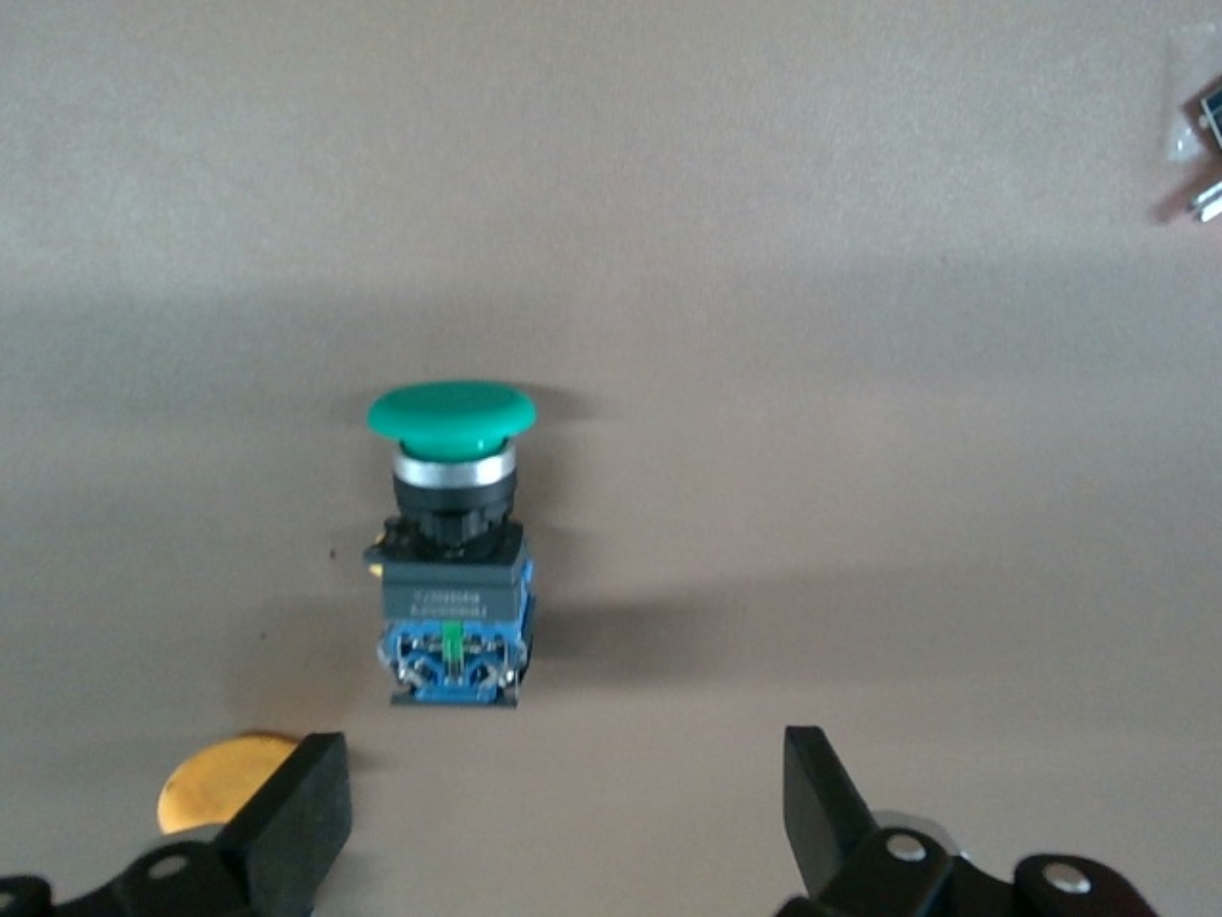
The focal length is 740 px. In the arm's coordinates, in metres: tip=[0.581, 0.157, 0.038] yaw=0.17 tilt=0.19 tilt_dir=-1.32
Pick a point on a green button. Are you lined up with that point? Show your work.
Green button: at (453, 543)
Going straight down, the gripper lands at: (577, 637)
Gap right in the image ≈ -0.028 m
Gap up in the image ≈ 0.040 m
Image right, in the arm's axes = (cos(yaw), sin(yaw)) = (cos(0.17), sin(0.17)) = (0.986, 0.169)
Image up, in the arm's axes = (-sin(yaw), cos(yaw)) = (-0.169, 0.986)
Move = gap right × image right + gap up × image up = -0.028 × (0.986, 0.169) + 0.040 × (-0.169, 0.986) = (-0.034, 0.035) m
Target = tip + move = (0.581, 0.157) + (-0.034, 0.035) = (0.547, 0.192) m
Distance to move = √((-0.034)² + 0.035²) = 0.049 m
Lined up (within 0.02 m)? 0.049 ≥ 0.02, so no
